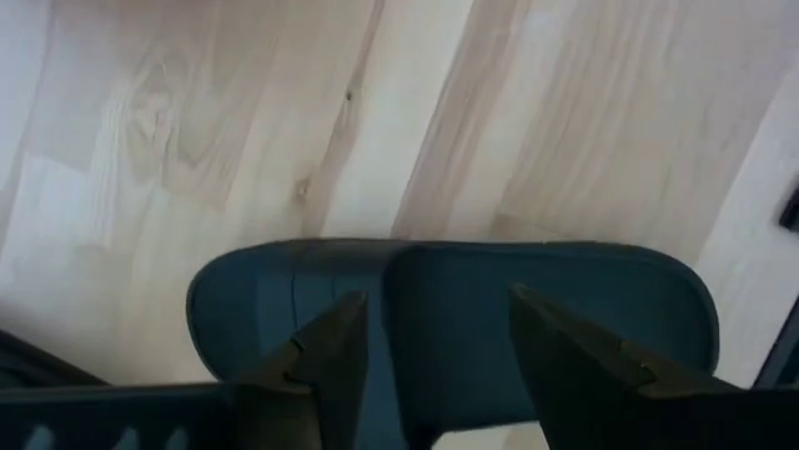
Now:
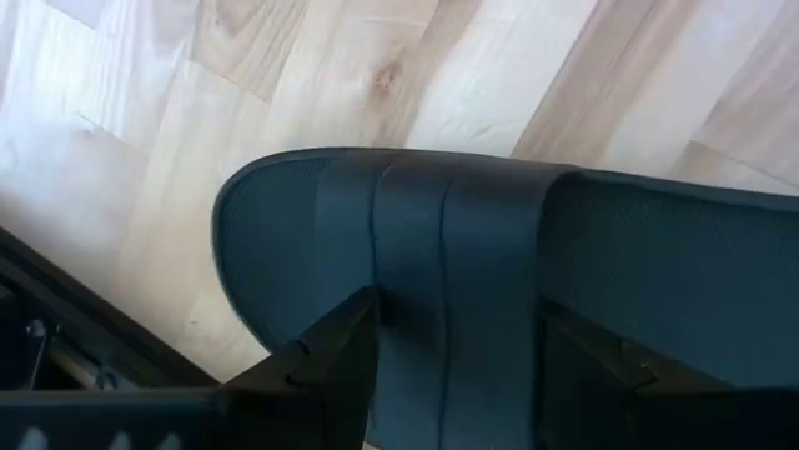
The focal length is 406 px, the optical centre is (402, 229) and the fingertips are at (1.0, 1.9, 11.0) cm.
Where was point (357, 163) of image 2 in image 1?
[282, 256]
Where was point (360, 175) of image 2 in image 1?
[284, 264]
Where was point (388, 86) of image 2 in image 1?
[304, 196]
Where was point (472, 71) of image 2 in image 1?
[358, 179]
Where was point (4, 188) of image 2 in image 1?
[4, 299]
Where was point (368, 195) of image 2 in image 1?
[291, 277]
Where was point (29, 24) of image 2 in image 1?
[30, 175]
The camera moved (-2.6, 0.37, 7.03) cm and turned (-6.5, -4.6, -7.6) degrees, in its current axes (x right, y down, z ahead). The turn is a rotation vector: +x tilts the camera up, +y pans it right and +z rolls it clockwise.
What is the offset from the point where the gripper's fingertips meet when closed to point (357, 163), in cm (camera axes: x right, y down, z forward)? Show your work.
In image 1: (282, 256)
Lens distortion: small
Without the rotation = (282, 256) rotated by (6.5, 4.6, 7.6) degrees = (317, 196)
Disparity in x = 317 - 357 = -40 px
Pixels from centre = 317 - 402 = -85 px
Depth = (focal length × move right - pixels from centre × move ahead) / disparity = (406 × (-2.6) - (-85) × 7.03) / (-40) = (-1055.6 - (-597.55)) / (-40) = -458.05 / (-40) = 11.5 cm
Right of the camera = (x - centre x) × depth / focal length = (357 - 402) × 11.5 / 406 = -1.3 cm
Down from the camera = (y - centre y) × depth / focal length = (163 - 229) × 11.5 / 406 = -1.9 cm
Offset = (right, down, depth) - fingertips = (-1.3, -1.9, 11.5) - (1.0, 1.9, 11.0) = (-2.3, -3.8, 0.5) cm
Between the fingers? no
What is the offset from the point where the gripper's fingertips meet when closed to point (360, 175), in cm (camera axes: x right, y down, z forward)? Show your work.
In image 1: (284, 264)
Lens distortion: small
Without the rotation = (284, 264) rotated by (6.5, 4.6, 7.6) degrees = (318, 204)
Disparity in x = 318 - 360 = -42 px
Pixels from centre = 318 - 402 = -84 px
Depth = (focal length × move right - pixels from centre × move ahead) / disparity = (406 × (-2.6) - (-84) × 7.03) / (-42) = (-1055.6 - (-590.52)) / (-42) = -465.08 / (-42) = 11.1 cm
Right of the camera = (x - centre x) × depth / focal length = (360 - 402) × 11.1 / 406 = -1.1 cm
Down from the camera = (y - centre y) × depth / focal length = (175 - 229) × 11.1 / 406 = -1.5 cm
Offset = (right, down, depth) - fingertips = (-1.1, -1.5, 11.1) - (1.0, 1.9, 11.0) = (-2.1, -3.4, 0.1) cm
Between the fingers? no
